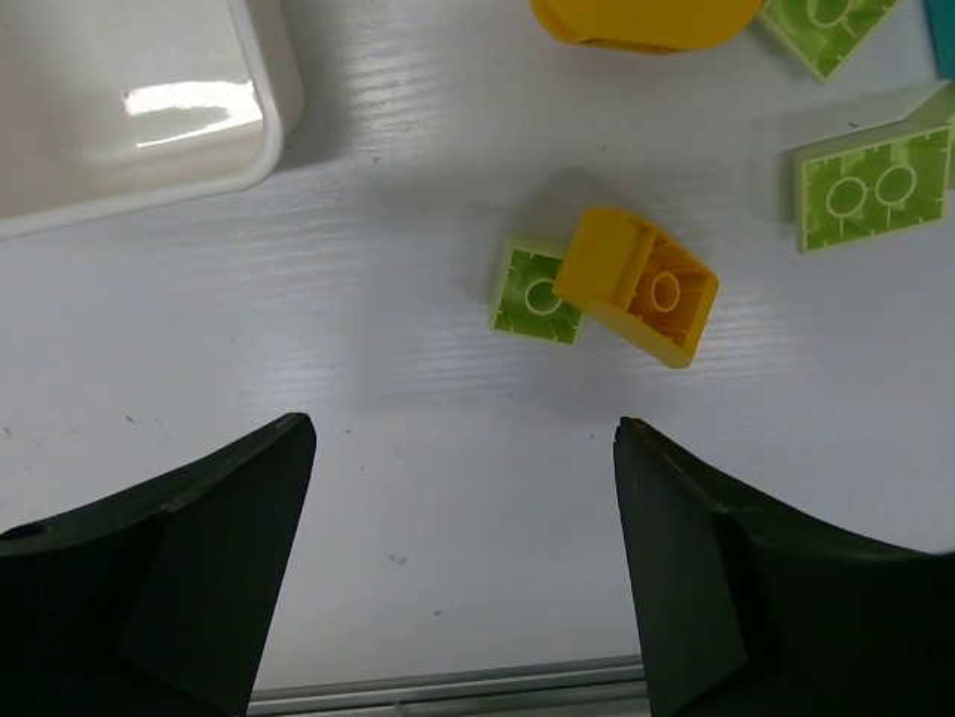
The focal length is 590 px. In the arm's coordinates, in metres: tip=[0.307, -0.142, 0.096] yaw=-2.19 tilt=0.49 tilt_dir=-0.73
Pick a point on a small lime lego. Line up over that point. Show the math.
Small lime lego: pixel (537, 293)
Spot straight below the gripper: (450, 322)
Error right in the image ≈ 0.031 m
Error up in the image ≈ 0.017 m
Image right, in the arm's axes = (cos(yaw), sin(yaw)) = (cos(-2.19), sin(-2.19)) = (-0.580, -0.814)
Image up, in the arm's axes = (-sin(yaw), cos(yaw)) = (0.814, -0.580)
Move = error right · image right + error up · image up = 0.031 · (-0.580, -0.814) + 0.017 · (0.814, -0.580) = (-0.004, -0.035) m
Goal = tip + move = (0.307, -0.142) + (-0.004, -0.035) = (0.303, -0.177) m
Length of the move = √((-0.004)² + (-0.035)²) = 0.035 m
Lined up to begin with (within 0.02 m)? 0.035 ≥ 0.02, so no
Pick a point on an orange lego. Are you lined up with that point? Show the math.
Orange lego: pixel (640, 286)
Spot straight below the gripper: (450, 322)
Error right in the image ≈ 0.063 m
Error up in the image ≈ 0.022 m
Image right, in the arm's axes = (cos(yaw), sin(yaw)) = (cos(-2.19), sin(-2.19)) = (-0.580, -0.814)
Image up, in the arm's axes = (-sin(yaw), cos(yaw)) = (0.814, -0.580)
Move = error right · image right + error up · image up = 0.063 · (-0.580, -0.814) + 0.022 · (0.814, -0.580) = (-0.019, -0.064) m
Goal = tip + move = (0.307, -0.142) + (-0.019, -0.064) = (0.288, -0.206) m
Length of the move = √((-0.019)² + (-0.064)²) = 0.067 m
Lined up (within 0.02 m)? 0.067 ≥ 0.02, so no
